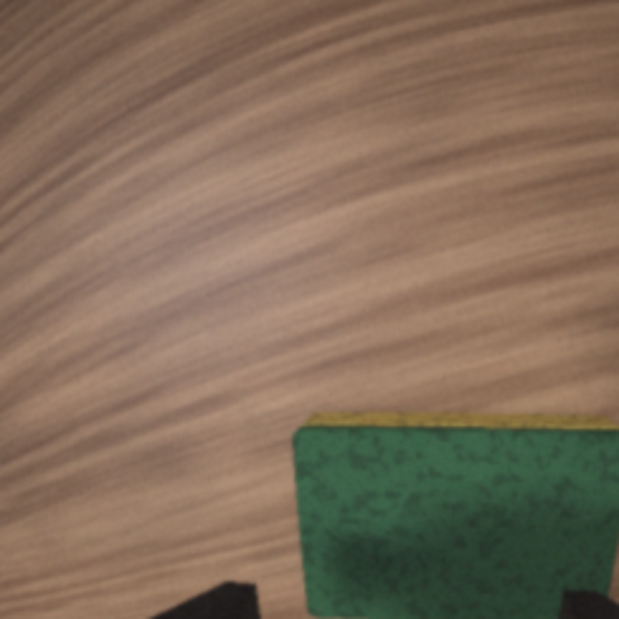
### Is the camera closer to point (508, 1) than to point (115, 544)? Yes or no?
yes

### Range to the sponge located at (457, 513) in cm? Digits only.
14.0

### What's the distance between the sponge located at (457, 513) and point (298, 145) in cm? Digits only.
13.0

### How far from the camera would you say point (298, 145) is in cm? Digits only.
17.5

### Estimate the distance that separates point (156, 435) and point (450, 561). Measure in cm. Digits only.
11.7

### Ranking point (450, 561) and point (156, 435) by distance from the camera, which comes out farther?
point (156, 435)

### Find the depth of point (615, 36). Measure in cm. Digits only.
14.9

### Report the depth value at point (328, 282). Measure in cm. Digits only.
17.3

